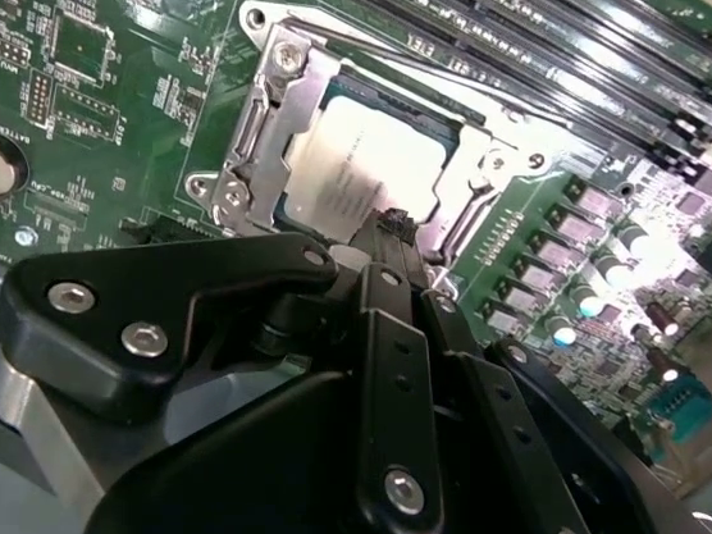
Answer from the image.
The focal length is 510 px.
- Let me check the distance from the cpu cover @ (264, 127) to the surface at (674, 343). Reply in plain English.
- Taking depth into account, the cpu cover @ (264, 127) and the surface at (674, 343) are 170 millimeters apart.
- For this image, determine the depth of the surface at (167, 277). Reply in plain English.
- From the viewpoint of this photo, the surface at (167, 277) is 84 millimeters away.
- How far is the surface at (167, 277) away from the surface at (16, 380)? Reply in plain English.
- Taking depth into account, the surface at (167, 277) and the surface at (16, 380) are 26 millimeters apart.
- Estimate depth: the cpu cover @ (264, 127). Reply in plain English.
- In camera coordinates, the cpu cover @ (264, 127) has a depth of 153 millimeters.
